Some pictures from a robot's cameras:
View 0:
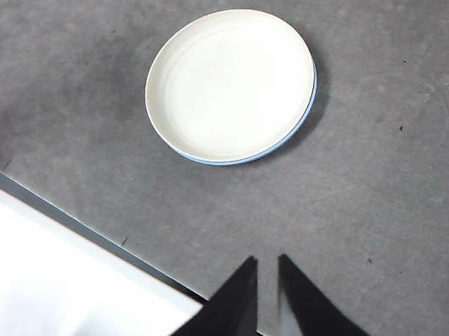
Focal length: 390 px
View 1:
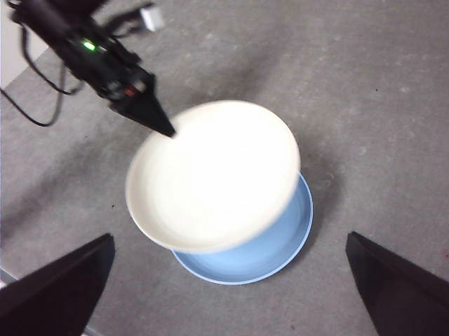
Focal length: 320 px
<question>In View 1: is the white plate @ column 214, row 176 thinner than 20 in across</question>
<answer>yes</answer>
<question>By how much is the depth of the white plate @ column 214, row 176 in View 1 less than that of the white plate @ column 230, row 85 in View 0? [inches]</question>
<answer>3.9</answer>
